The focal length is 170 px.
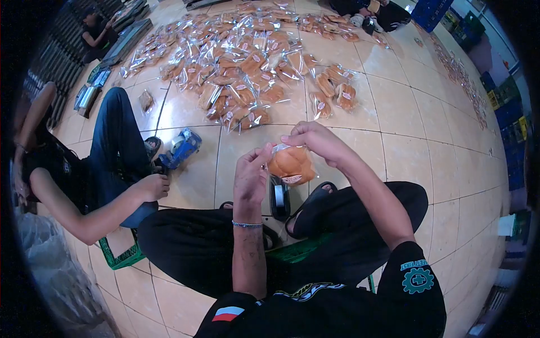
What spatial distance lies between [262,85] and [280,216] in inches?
23.53

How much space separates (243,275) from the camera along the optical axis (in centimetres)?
30.2

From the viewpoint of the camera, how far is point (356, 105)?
77.4 cm

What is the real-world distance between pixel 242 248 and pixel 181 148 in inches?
21.88

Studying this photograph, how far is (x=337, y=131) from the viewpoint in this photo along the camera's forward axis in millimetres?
767

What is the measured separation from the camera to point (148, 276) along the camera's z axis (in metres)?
0.598

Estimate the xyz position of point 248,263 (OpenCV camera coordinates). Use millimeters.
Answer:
(-55, 197, 310)

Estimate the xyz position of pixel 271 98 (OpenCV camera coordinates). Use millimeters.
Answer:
(-20, -326, 781)

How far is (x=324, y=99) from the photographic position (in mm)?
780

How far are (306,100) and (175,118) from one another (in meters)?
0.681

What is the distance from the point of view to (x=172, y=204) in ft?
2.089

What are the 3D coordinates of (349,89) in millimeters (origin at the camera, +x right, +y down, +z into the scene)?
(367, -381, 744)

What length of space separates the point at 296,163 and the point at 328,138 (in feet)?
0.299

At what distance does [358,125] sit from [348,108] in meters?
0.102

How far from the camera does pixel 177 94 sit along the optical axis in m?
0.794

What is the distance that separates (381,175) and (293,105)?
0.545 meters

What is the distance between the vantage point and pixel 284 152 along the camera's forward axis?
1.115ft

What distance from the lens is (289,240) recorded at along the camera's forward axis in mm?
673
